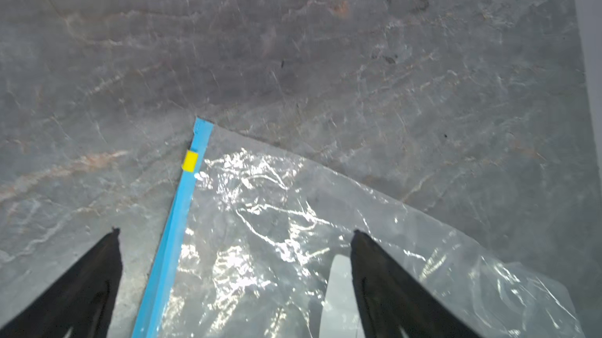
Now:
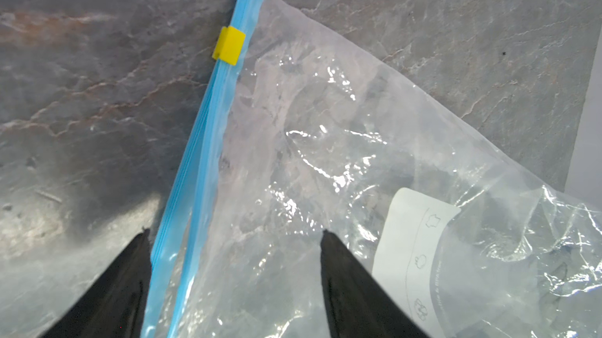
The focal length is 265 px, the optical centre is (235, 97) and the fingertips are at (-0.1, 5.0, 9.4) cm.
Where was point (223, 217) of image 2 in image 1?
[190, 271]
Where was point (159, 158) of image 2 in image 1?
[153, 228]
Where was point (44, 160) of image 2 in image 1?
[94, 228]
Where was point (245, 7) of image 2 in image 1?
[199, 137]
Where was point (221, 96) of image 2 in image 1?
[186, 190]
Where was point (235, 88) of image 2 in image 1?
[195, 185]
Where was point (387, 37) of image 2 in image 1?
[312, 139]
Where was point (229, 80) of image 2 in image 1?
[191, 180]
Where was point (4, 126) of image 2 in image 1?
[77, 210]
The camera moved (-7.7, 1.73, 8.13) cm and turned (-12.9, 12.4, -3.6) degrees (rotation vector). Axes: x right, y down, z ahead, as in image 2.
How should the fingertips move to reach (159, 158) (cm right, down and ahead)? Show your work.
Match in image 1: (153, 228)
Lens distortion: small
Without the rotation = (153, 228) rotated by (12.9, -12.4, 3.6) degrees = (88, 162)
Shift in x = 88 - 159 = -71 px
Pixels from centre = 88 - 235 = -147 px
Depth = (focal length * move right - pixels from centre * move ahead) / shift = (265 * (-7.7) - (-147) * 8.13) / (-71) = (-2040.5 - (-1195.11)) / (-71) = -845.39 / (-71) = 11.9 cm
Right of the camera = (x - centre x) * depth / focal length = (159 - 235) * 11.9 / 265 = -3.4 cm
Down from the camera = (y - centre y) * depth / focal length = (158 - 97) * 11.9 / 265 = 2.7 cm
From the fingertips = (right, down, depth) - fingertips = (-3.4, 2.7, 11.9) - (-0.1, 5.0, 9.4) = (-3.3, -2.3, 2.5) cm
Between the fingers? no
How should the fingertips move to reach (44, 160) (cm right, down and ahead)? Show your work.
Match in image 1: (94, 228)
Lens distortion: small, but non-square pixels can throw off triangulation
Depth: about 9.9 cm
Right of the camera = (x - centre x) * depth / focal length = (44 - 235) * 9.9 / 265 = -7.1 cm
Down from the camera = (y - centre y) * depth / focal length = (160 - 97) * 9.9 / 265 = 2.4 cm
From the fingertips = (right, down, depth) - fingertips = (-7.1, 2.4, 9.9) - (-0.1, 5.0, 9.4) = (-7.0, -2.6, 0.5) cm
Between the fingers? no
